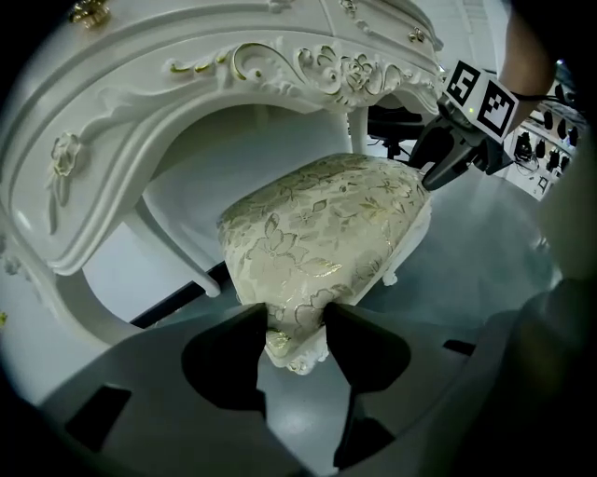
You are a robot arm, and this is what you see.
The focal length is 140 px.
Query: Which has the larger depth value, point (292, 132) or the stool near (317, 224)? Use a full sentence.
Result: For point (292, 132) versus the stool near (317, 224), the deeper object is point (292, 132).
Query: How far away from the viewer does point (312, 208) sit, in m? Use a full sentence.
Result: Point (312, 208) has a depth from the camera of 0.136 m.
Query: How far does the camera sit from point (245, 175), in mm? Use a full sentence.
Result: The camera sees point (245, 175) at a depth of 500 mm.
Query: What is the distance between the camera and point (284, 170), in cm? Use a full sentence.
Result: From the viewpoint of this photo, point (284, 170) is 56.8 cm away.
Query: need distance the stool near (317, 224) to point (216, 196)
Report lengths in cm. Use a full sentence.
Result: Taking depth into account, the stool near (317, 224) and point (216, 196) are 49.9 cm apart.
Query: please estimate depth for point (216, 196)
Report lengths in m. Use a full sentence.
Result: Point (216, 196) is at a depth of 0.482 m.
